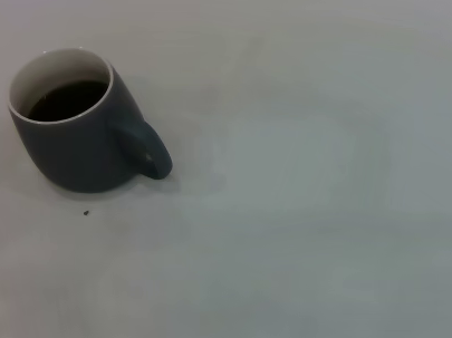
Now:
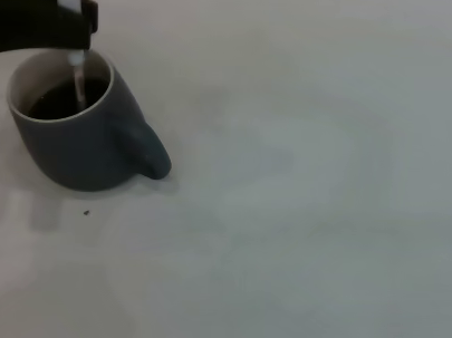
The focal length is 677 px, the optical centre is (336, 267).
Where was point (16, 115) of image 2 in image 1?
[16, 117]
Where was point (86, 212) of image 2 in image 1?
[86, 213]
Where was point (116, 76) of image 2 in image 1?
[116, 77]
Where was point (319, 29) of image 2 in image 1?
[319, 30]
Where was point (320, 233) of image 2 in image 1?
[320, 234]
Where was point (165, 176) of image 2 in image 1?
[166, 176]
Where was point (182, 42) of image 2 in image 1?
[182, 44]
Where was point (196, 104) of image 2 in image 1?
[196, 105]
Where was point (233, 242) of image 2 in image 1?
[233, 243]
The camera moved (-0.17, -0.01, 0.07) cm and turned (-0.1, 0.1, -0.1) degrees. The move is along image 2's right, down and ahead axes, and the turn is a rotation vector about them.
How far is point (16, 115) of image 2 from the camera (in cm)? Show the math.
Match in image 1: (16, 117)
Lens distortion: small
Corrected for the turn = (16, 117) rotated by (0.1, -0.1, 0.1) degrees = (15, 115)
Parallax in x = 15 - 16 = -1 px, too small to triangulate
Depth by eye: about 51.2 cm
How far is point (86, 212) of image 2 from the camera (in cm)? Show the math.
Match in image 1: (86, 213)
Lens distortion: small
Corrected for the turn = (86, 213) rotated by (0.1, -0.1, 0.1) degrees = (85, 211)
Parallax in x = 85 - 86 = -1 px, too small to triangulate
Depth by eye: about 56.7 cm
